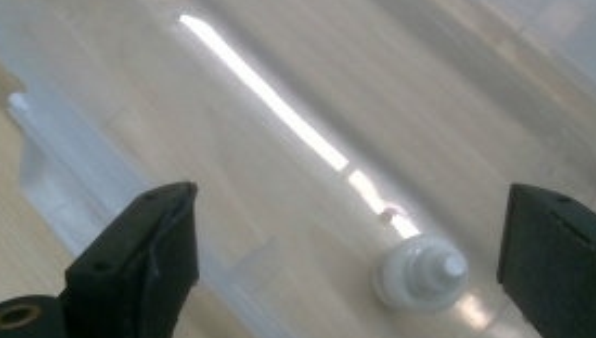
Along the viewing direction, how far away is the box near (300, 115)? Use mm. Approx. 253 millimeters
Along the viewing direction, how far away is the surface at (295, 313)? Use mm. Approx. 227 millimeters
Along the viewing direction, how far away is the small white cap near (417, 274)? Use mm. Approx. 229 millimeters
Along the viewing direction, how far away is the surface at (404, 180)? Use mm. Approx. 243 millimeters
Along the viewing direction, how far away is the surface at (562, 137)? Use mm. Approx. 247 millimeters
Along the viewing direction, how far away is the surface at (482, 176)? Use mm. Approx. 242 millimeters
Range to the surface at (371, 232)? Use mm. Approx. 236 millimeters
